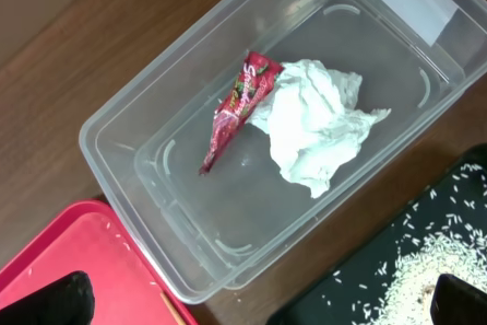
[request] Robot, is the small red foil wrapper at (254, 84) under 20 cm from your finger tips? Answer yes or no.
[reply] no
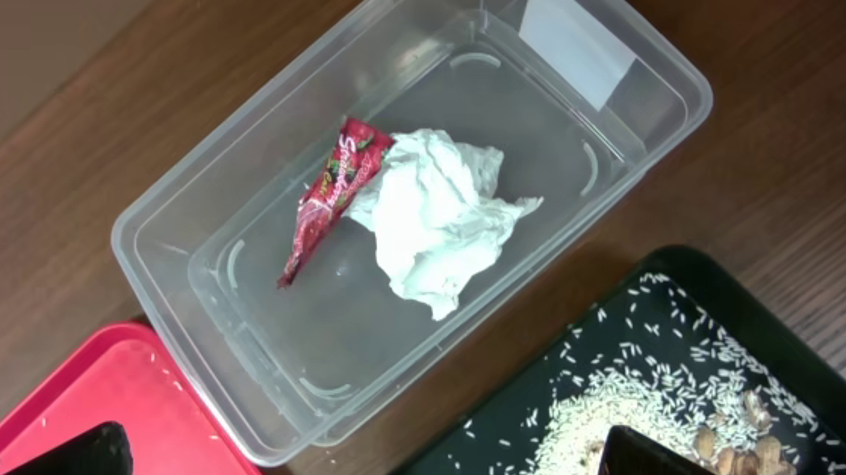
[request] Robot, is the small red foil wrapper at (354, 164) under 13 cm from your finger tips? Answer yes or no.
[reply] no
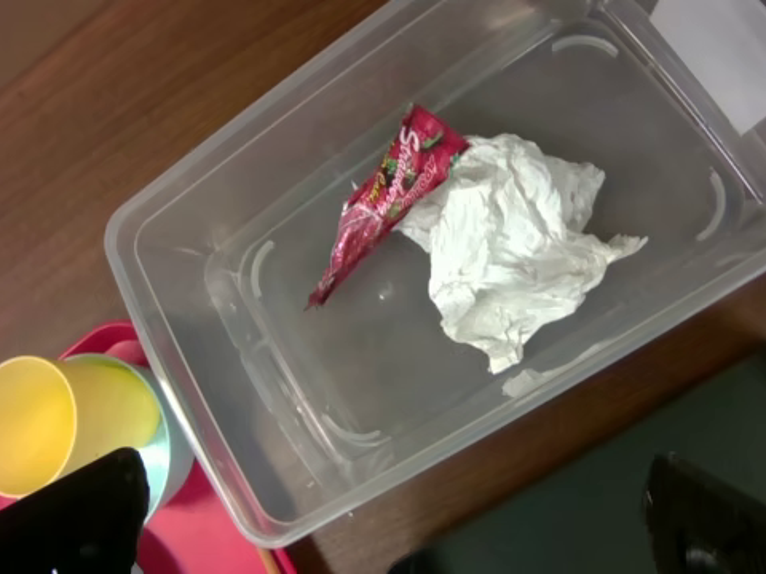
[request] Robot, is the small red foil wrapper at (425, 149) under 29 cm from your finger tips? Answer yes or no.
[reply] yes
